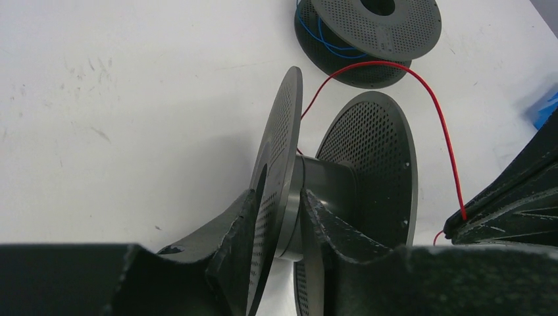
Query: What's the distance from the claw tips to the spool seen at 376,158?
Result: 7.7 centimeters
